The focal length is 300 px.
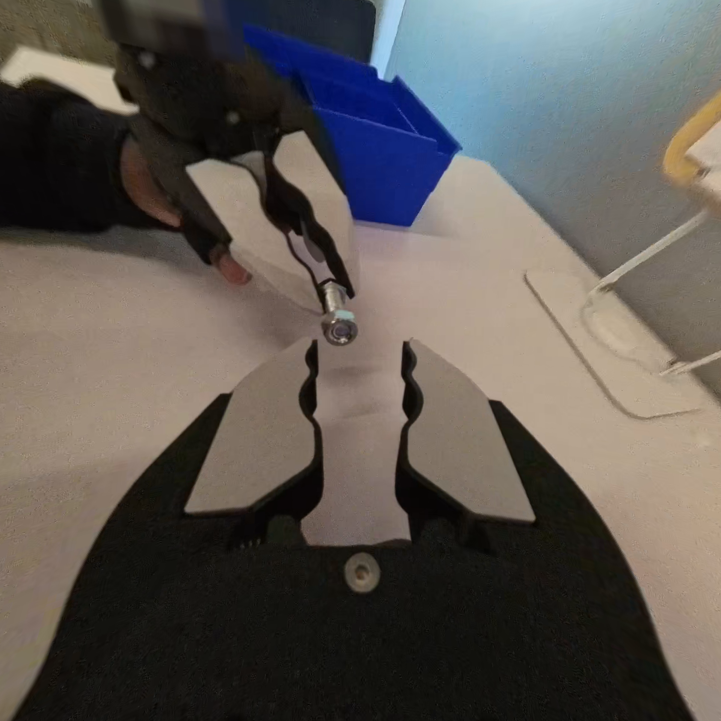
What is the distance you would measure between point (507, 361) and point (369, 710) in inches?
12.00

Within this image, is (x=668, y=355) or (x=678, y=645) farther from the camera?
(x=668, y=355)

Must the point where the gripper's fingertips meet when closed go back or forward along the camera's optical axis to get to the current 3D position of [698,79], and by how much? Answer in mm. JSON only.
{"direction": "forward", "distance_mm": 246}

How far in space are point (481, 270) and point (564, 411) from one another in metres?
0.198

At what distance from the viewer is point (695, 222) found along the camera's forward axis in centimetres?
35.6

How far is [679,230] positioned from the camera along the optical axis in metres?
0.360

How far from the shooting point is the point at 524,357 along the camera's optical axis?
1.031 ft

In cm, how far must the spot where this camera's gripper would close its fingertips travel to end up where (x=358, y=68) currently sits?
44.8

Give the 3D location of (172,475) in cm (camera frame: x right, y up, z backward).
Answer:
(-4.2, -2.5, -6.7)

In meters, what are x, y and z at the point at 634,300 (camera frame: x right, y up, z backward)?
(0.421, 0.093, -0.465)

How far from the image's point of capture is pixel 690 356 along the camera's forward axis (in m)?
0.410

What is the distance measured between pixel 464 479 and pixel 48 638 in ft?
0.573

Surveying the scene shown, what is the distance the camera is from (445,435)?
7.8 centimetres

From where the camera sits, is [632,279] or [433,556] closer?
[433,556]

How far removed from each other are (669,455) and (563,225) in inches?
17.14

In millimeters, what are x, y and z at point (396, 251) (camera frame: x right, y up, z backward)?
(43, 129, -355)

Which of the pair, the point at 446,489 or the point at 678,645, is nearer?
the point at 446,489

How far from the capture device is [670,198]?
421 mm

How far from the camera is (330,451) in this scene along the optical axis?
7.70 inches

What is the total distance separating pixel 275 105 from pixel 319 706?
0.715ft

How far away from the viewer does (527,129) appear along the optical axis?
1.986 ft

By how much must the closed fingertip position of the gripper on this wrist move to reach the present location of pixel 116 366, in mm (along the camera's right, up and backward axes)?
(-149, -14, -42)

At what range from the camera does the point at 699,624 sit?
0.207 metres

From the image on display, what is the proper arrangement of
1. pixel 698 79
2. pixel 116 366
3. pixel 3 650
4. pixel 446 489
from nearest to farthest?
pixel 446 489, pixel 3 650, pixel 116 366, pixel 698 79

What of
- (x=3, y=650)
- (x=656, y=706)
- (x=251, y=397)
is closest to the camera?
(x=656, y=706)

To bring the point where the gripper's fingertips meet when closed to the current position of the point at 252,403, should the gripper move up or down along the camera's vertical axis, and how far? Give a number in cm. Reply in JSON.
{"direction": "down", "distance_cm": 2.3}

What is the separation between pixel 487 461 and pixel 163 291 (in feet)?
0.809
